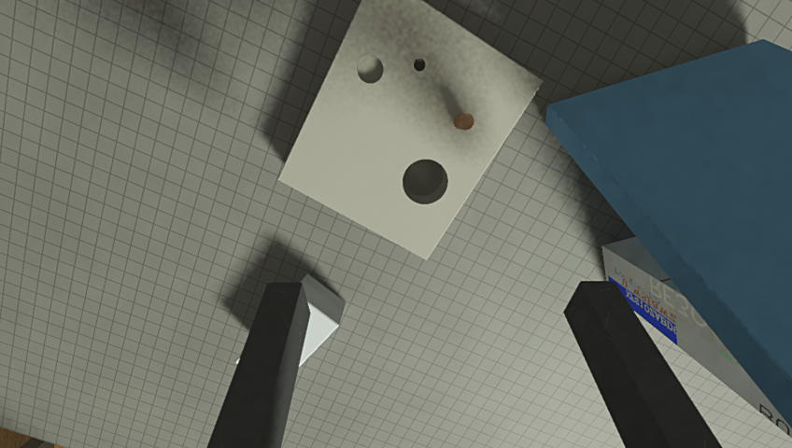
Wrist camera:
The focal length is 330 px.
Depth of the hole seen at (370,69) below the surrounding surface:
5 mm
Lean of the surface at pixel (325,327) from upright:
90°
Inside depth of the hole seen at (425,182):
22 mm
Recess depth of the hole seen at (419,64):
9 mm
